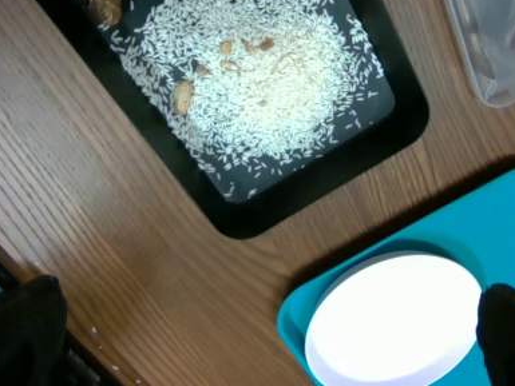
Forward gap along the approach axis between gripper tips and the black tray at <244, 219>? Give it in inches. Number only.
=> 9.0
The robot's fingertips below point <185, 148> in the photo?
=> yes
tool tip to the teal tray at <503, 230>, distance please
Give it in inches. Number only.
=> 16.1
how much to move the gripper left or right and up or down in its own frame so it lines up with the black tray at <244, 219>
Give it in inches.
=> left 1.0, then down 5.6
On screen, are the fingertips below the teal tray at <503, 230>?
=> yes
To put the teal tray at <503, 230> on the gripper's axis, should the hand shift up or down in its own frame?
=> down
